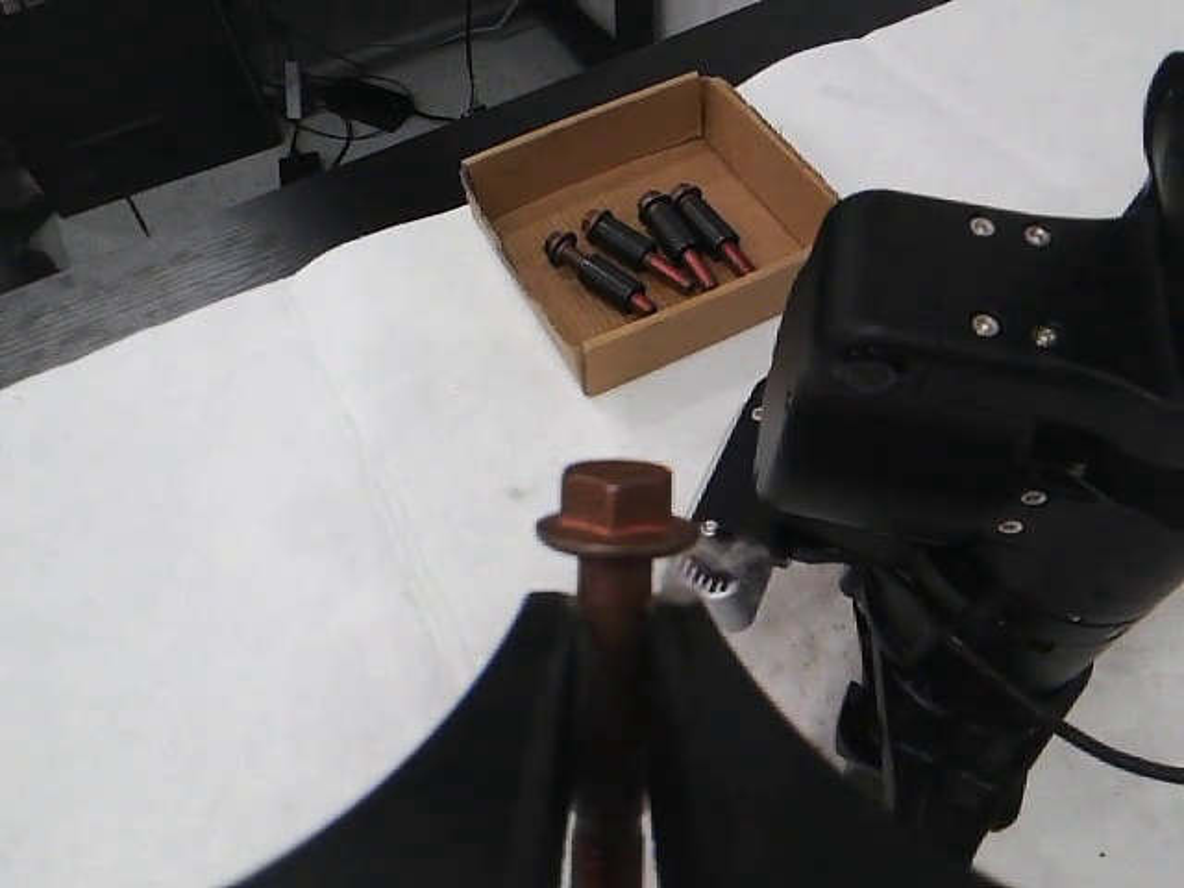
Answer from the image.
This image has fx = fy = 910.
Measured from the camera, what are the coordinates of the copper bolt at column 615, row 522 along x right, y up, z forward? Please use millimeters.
(3, -14, 106)
